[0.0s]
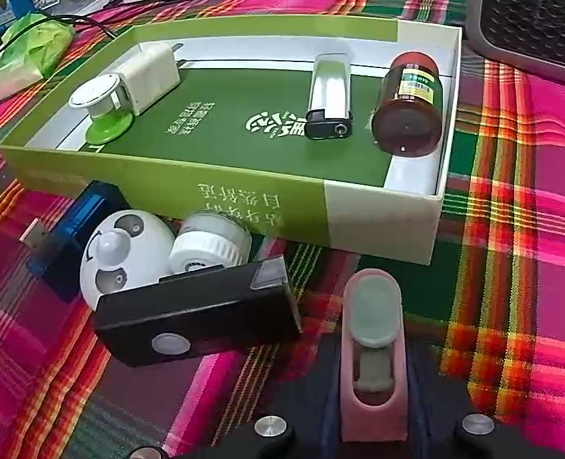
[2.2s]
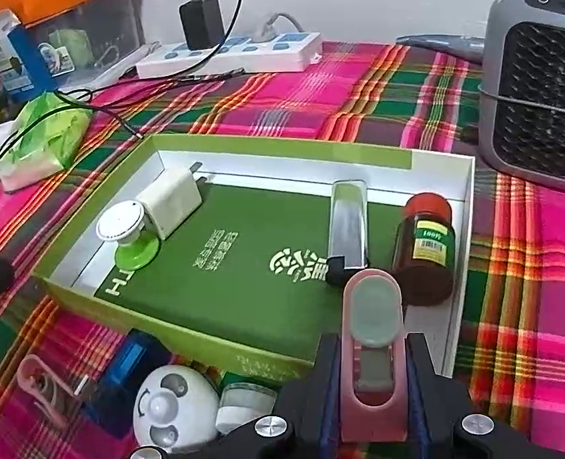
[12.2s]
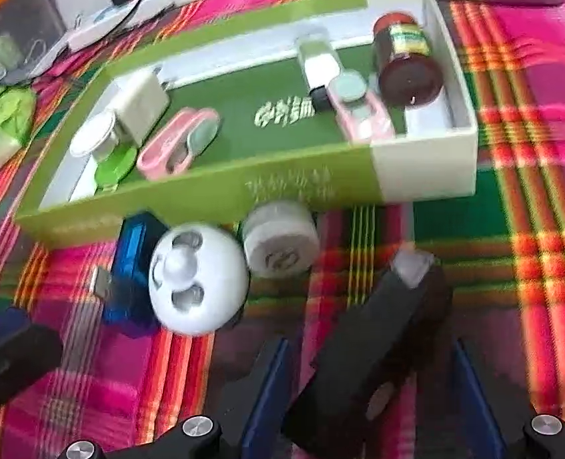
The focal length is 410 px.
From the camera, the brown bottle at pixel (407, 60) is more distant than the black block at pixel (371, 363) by 6 centimetres.
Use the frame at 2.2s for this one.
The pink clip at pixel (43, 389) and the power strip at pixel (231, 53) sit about 41 centimetres from each other.
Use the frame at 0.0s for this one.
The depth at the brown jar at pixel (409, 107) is 16 centimetres.
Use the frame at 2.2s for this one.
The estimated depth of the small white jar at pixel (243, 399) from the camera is 15 centimetres.
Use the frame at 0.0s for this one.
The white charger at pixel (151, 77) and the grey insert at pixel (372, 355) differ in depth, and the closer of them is the grey insert.
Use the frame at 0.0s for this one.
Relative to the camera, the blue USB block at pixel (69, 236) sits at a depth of 16 centimetres.
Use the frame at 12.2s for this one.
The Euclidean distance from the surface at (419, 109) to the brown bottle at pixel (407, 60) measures 3 centimetres.
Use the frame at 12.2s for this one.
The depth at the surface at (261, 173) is 15 centimetres.
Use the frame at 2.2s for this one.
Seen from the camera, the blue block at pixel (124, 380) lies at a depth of 18 centimetres.
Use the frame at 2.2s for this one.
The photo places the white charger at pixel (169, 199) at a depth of 26 centimetres.
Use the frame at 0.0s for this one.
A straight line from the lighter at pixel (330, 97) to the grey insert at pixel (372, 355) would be 14 centimetres long.
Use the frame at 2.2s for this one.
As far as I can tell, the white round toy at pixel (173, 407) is 16 centimetres from the camera.
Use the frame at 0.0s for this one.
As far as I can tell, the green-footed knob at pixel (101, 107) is 22 centimetres from the camera.
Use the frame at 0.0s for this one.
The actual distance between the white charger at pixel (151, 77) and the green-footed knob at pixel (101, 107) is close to 4 centimetres.
